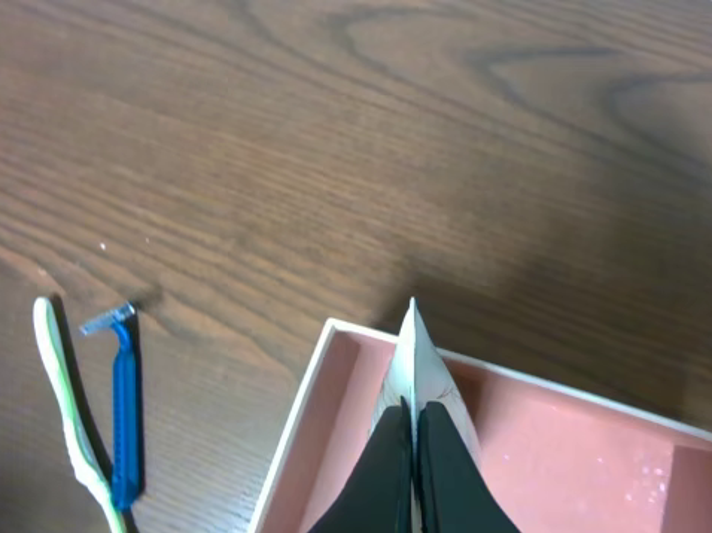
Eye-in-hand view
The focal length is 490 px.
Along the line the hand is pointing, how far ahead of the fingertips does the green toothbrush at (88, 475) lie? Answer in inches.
about 4.8 inches

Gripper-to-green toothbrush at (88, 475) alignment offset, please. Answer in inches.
left 7.2 inches and down 5.8 inches

